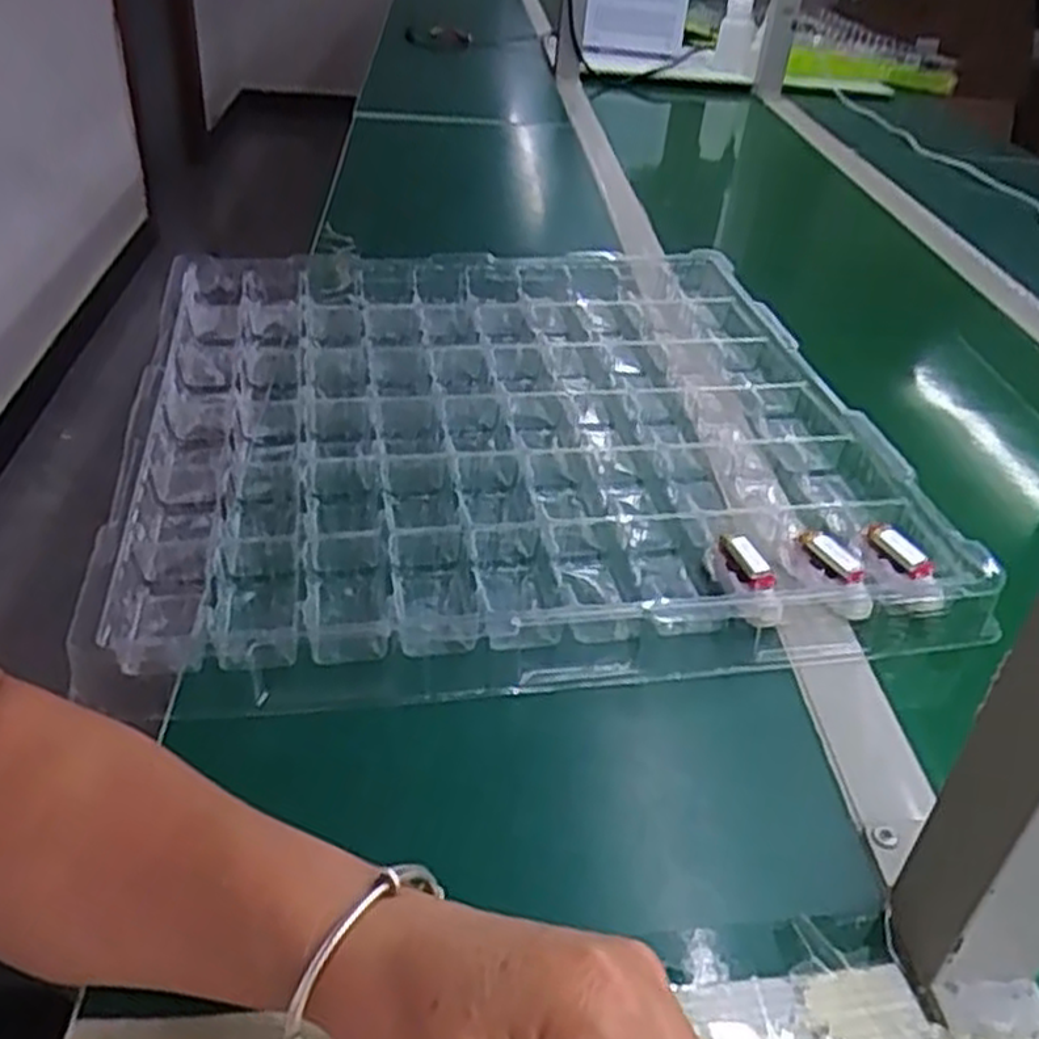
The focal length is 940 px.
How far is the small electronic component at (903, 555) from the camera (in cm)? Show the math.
Edges: (869, 526), (931, 576)
Real size ≈ 4.4 cm
Apparent size = √((931 - 869)² + (576 - 526)²) = 80 px
Distance from the camera = focal length · real size / apparent size = 940 · 4.4 / 80 = 51.7 cm
